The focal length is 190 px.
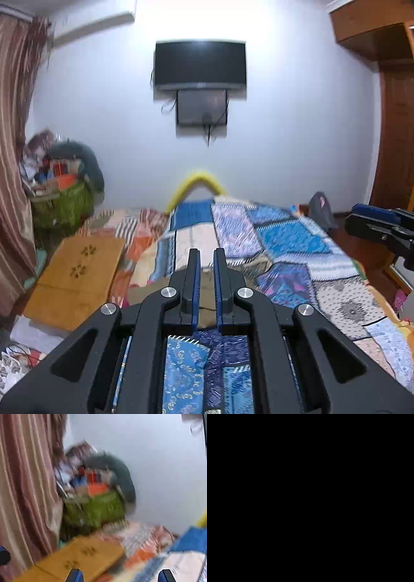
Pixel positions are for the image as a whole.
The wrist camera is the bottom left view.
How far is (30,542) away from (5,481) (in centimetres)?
61.9

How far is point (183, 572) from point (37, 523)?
1459mm

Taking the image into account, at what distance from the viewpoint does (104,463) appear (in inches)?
72.83

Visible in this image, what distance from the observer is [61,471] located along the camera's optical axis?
202.3 cm

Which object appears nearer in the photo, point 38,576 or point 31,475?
point 38,576

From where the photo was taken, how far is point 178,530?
167.8 centimetres

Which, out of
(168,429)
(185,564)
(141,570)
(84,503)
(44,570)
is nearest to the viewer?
(185,564)

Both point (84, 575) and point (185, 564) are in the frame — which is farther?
point (84, 575)

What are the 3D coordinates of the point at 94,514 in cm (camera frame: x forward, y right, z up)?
(171.0, -7.6, -14.7)

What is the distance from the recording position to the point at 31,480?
1791 millimetres

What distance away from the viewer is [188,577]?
0.598 m

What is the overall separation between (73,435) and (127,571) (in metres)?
1.907

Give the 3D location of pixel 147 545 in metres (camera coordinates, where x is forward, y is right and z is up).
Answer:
(1.071, 0.248, -0.266)

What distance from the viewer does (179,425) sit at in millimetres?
1453

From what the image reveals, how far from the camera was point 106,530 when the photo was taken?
4.205 feet

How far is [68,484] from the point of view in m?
1.964

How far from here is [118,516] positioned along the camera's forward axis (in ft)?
6.300

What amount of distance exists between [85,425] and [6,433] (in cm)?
88.3

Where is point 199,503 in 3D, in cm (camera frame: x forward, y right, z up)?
(148.7, 79.9, -2.1)

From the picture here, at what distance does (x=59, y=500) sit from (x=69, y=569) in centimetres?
117.2

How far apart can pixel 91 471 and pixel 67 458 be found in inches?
15.19

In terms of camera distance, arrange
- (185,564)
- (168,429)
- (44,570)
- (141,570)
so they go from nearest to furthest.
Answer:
1. (185,564)
2. (141,570)
3. (44,570)
4. (168,429)

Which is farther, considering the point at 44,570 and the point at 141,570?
the point at 44,570
